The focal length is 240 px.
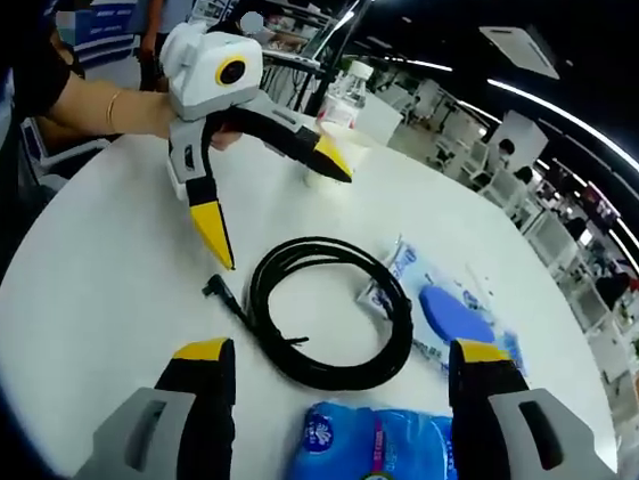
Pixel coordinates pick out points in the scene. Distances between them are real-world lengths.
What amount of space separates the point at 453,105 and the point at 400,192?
5314 mm

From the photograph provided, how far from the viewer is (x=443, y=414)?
0.479ft

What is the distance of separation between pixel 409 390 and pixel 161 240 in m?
0.242

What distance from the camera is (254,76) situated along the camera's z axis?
0.524 ft

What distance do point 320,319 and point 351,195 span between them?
0.215m

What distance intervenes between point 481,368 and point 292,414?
4.51 inches

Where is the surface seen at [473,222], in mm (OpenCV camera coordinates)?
(376, -41, 508)

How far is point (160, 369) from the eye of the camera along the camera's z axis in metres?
0.110

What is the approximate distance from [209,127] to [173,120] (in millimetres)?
34

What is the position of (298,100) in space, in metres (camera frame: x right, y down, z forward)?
(-0.163, -0.998, 1.533)

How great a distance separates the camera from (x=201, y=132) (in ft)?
0.535

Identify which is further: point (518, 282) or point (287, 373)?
point (518, 282)

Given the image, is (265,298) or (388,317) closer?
(265,298)

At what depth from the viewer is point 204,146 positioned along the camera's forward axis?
16.8 cm

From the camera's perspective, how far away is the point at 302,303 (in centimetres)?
19.0

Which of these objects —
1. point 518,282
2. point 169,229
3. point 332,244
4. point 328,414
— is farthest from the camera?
point 518,282

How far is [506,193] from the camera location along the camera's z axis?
7.596 feet

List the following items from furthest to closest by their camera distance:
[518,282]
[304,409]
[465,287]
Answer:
[518,282], [465,287], [304,409]

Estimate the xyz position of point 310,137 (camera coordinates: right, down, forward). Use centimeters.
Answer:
(-0.8, -8.4, 18.7)

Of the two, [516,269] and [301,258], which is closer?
[301,258]

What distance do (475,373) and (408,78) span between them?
5.793 metres

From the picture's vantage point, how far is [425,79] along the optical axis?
4066mm

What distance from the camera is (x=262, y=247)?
0.218 metres
